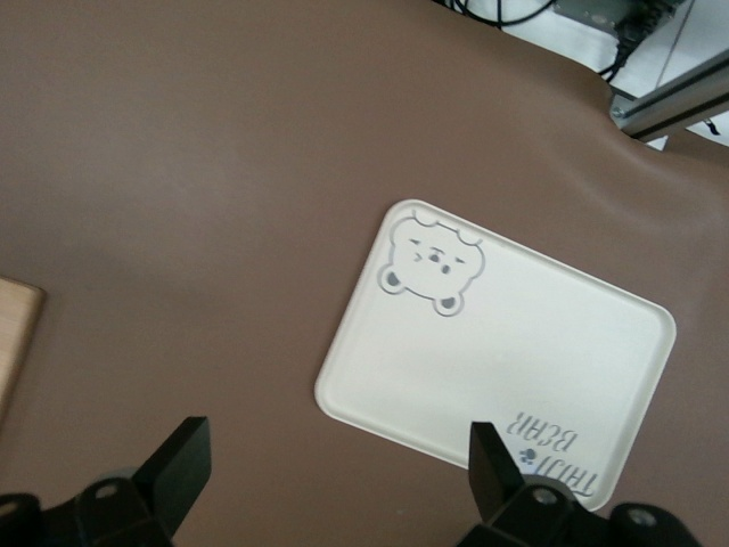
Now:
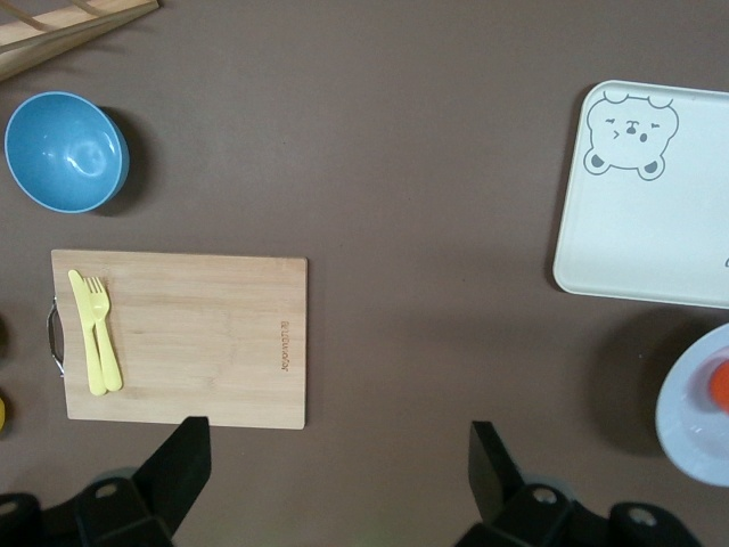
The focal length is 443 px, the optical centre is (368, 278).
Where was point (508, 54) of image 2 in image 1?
[324, 143]
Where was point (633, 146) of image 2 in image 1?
[434, 275]
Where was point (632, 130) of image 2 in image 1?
[436, 258]
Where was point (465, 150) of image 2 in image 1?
[254, 226]
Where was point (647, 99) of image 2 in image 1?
[456, 232]
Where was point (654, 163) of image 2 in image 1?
[452, 299]
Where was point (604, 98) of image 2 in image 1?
[412, 217]
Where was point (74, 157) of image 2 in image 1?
out of view
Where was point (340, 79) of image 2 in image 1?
[140, 112]
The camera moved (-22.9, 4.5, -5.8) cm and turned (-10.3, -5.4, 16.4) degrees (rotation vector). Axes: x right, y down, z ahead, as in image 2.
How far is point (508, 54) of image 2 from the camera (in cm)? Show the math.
Match in image 1: (324, 143)
Lens distortion: small
With the camera's turn undone = (324, 143) rotated by (10.3, 5.4, -16.4) degrees = (313, 66)
Parallax in x = 313 - 508 = -195 px
Pixels from centre = 313 - 368 = -55 px
Depth = (focal length · move right - pixels from centre · move ahead) / parallax = (443 · (-22.9) - (-55) · (-5.8)) / (-195) = (-10144.7 - 319) / (-195) = -10463.7 / (-195) = 53.7 cm
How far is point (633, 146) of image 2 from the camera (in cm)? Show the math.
Match in image 1: (434, 275)
Lens distortion: small
With the camera's turn undone = (434, 275) rotated by (10.3, 5.4, -16.4) degrees = (464, 169)
Parallax in x = 464 - 633 = -169 px
Pixels from centre = 464 - 368 = 96 px
Depth = (focal length · move right - pixels from centre · move ahead) / parallax = (443 · (-22.9) - 96 · (-5.8)) / (-169) = (-10144.7 - (-556.8)) / (-169) = -9587.9 / (-169) = 56.7 cm
